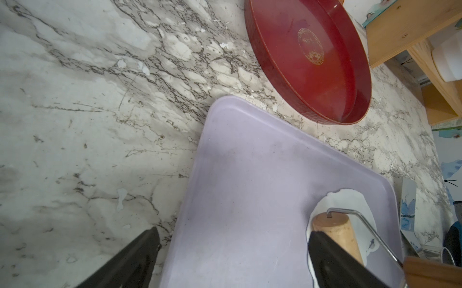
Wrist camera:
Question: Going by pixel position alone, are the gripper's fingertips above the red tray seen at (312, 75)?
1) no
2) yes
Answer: 1)

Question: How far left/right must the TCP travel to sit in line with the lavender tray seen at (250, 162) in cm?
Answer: 2 cm right

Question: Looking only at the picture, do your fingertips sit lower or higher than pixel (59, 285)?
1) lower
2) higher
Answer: 2)

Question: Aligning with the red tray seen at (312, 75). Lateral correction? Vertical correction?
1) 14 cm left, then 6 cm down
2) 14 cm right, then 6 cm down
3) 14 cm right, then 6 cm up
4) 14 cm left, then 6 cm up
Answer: 3)

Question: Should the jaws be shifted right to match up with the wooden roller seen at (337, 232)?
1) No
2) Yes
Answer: 2)

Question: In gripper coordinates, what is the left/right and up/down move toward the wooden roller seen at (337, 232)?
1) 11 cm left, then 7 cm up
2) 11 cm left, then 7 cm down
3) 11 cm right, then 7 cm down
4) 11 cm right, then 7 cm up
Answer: 3)

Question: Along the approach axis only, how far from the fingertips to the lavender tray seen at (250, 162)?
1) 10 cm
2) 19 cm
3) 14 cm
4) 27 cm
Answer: 1)

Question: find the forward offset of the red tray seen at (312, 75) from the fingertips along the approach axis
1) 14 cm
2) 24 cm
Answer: 2)

